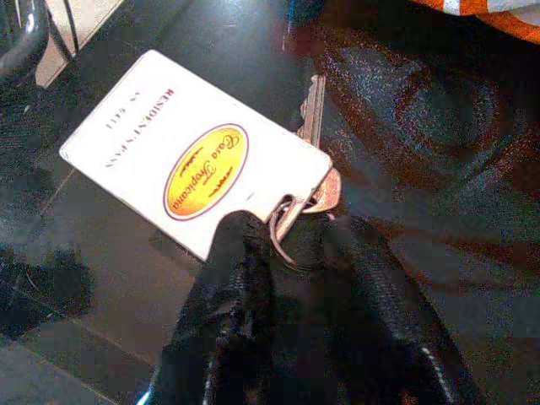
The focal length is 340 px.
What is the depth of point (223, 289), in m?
0.065
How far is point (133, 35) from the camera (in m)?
0.151
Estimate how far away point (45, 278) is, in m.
0.109
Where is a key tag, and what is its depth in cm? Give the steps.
Position in the image: (186, 155)
Edge pixels: (150, 221), (237, 101)
Span in the image = sqrt((237 - 150)^2 + (221 - 101)^2) = 148 px
Actual span: about 5.3 cm
Depth = focal length * actual span / span in the image = 340 * 5.3 / 148 = 12.2 cm
